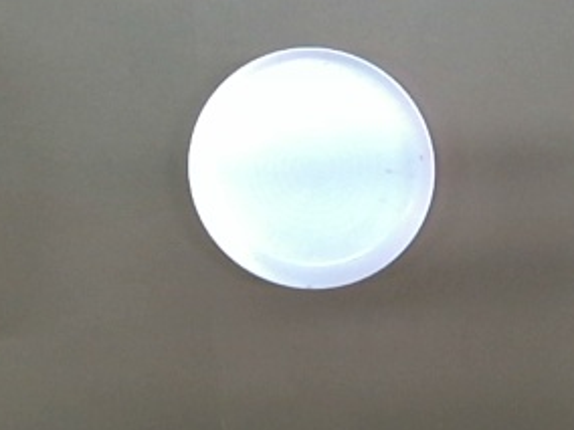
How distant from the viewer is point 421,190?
0.59m

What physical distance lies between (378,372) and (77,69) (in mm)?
337

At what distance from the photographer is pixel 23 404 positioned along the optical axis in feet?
2.25

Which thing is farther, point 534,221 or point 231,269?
point 231,269

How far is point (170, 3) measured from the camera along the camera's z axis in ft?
1.92

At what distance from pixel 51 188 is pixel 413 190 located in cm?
28.4

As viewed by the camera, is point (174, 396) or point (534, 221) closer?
point (534, 221)

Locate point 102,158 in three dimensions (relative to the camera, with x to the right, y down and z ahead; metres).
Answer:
(-0.143, -0.044, 0.623)

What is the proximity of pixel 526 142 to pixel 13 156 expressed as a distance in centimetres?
39.8

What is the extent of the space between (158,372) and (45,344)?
0.319ft

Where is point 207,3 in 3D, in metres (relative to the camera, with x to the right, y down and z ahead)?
(-0.058, -0.157, 0.582)

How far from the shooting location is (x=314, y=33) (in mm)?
578

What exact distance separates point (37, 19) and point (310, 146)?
225 mm

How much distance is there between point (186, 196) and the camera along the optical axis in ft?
2.04

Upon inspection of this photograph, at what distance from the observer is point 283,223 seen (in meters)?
0.61

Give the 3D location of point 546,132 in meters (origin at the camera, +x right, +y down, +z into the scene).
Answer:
(0.196, -0.063, 0.575)

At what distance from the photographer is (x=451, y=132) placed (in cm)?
58.4

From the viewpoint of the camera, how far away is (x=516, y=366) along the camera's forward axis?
0.62 meters

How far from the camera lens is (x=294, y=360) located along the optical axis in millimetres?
647

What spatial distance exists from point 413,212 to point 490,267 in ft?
0.26
